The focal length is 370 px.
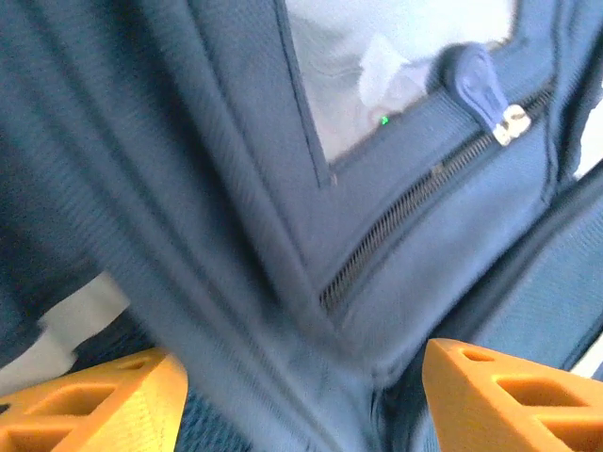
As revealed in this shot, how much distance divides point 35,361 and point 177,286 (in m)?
0.033

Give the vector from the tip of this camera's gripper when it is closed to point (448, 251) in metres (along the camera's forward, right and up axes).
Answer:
(0.013, 0.043, 0.026)

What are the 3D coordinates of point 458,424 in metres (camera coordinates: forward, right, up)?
(0.074, 0.033, -0.041)

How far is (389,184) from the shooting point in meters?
0.096

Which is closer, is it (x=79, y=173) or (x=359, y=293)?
(x=79, y=173)

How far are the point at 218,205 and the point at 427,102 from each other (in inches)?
2.66

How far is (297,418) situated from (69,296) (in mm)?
59

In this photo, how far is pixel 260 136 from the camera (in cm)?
7.4

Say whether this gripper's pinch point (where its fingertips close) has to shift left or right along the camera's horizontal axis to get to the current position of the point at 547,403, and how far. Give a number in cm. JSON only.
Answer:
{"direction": "right", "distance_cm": 4.7}

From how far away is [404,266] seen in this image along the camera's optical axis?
0.322 feet

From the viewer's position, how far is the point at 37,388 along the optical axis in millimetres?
69

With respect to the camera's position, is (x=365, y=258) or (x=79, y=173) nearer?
(x=79, y=173)

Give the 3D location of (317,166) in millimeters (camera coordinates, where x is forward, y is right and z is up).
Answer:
(84, 5, 13)

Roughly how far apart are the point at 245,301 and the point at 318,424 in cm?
4.3

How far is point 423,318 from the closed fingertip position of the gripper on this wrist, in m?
0.036

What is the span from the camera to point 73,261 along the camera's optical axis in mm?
68

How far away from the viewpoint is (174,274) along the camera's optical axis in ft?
0.226

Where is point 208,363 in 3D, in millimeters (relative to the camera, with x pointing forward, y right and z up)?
(75, -18, -29)

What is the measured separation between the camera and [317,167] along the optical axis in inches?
3.31

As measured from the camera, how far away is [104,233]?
6.3 cm

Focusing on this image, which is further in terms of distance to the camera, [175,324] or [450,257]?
[450,257]

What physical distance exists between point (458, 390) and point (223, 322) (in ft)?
0.162

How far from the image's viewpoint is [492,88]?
0.354ft
